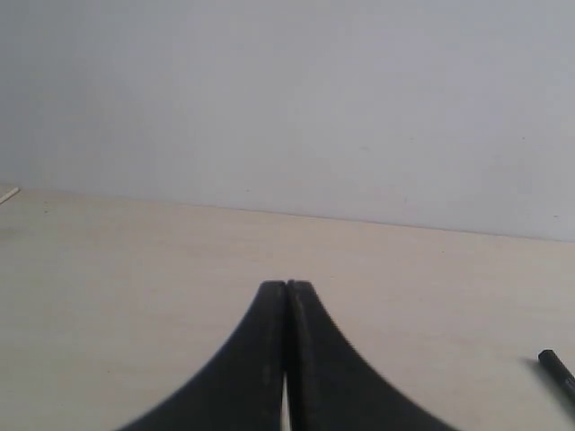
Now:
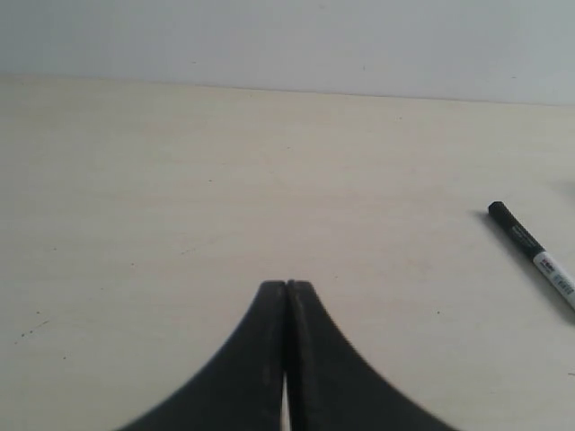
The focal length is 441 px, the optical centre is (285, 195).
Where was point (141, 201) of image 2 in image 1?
[191, 325]
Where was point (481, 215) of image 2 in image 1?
[530, 363]
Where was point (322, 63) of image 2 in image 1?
[366, 195]
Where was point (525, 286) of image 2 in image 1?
out of view
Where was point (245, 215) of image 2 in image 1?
hidden
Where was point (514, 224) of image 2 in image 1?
[567, 377]
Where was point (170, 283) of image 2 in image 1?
hidden
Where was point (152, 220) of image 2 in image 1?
[200, 346]
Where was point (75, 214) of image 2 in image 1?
[130, 335]
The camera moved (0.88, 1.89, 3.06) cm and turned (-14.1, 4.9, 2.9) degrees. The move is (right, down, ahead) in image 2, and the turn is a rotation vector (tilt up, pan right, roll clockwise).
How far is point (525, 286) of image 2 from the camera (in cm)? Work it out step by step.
Match in image 1: out of view, so can't triangulate
Depth ≈ 37.4 cm
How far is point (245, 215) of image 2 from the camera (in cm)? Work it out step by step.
Match in image 1: hidden, so can't triangulate
Depth ≈ 41.5 cm
